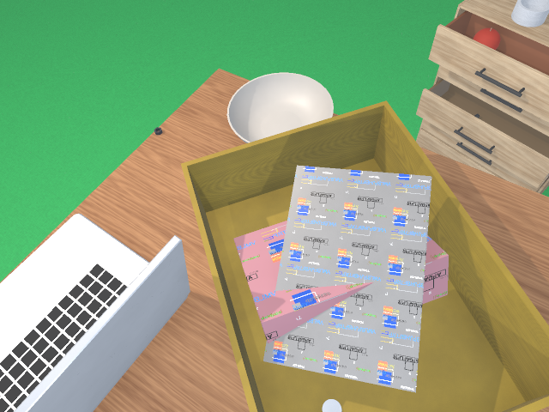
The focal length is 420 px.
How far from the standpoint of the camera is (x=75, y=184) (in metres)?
1.918

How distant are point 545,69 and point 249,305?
4.233ft

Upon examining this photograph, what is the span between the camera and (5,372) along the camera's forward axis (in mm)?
529

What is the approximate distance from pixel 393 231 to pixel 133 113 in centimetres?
195.9

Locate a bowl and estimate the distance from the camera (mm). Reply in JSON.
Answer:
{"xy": [277, 106], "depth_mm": 762}

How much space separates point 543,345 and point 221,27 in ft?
8.118

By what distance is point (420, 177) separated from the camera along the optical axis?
1.528ft

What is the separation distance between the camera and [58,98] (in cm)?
225.2

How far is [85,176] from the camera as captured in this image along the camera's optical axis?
6.363ft

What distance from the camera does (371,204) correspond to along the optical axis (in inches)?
18.42

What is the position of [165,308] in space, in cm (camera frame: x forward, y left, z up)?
(50.5, 13.1, -12.4)

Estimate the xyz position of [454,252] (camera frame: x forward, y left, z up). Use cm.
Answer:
(52.7, -22.7, -5.9)

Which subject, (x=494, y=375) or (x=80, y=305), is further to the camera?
(x=80, y=305)

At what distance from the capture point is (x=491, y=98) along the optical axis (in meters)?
1.419

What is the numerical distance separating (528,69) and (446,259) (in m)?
0.972

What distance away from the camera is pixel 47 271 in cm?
60.4

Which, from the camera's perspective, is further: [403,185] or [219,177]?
[219,177]

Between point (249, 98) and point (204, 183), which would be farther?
point (249, 98)

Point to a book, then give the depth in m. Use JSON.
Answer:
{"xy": [357, 249], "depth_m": 0.456}
